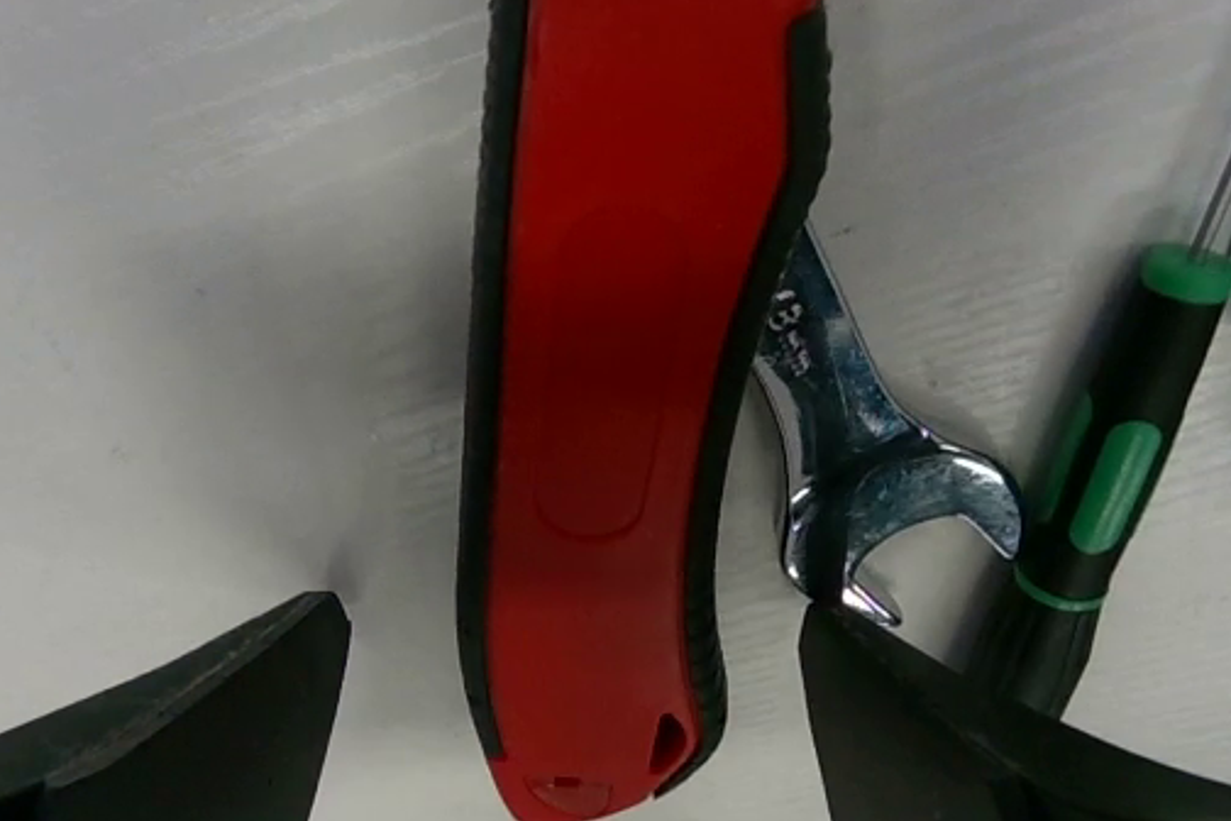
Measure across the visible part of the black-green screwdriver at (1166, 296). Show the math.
Real size: about 1.1 cm
Edges: (1133, 283), (1219, 318)
Size in the image = sqrt((1219 - 1133)^2 + (318 - 283)^2) = 93 px
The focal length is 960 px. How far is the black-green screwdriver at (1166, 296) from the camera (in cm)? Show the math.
Depth = focal length * real size / size in the image = 960 * 1.1 / 93 = 11.4 cm
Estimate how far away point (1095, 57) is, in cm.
10.0
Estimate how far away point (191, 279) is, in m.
0.115
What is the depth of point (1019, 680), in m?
0.147
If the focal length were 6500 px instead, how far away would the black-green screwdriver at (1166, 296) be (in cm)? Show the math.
Depth = focal length * real size / size in the image = 6500 * 1.1 / 93 = 76.9 cm
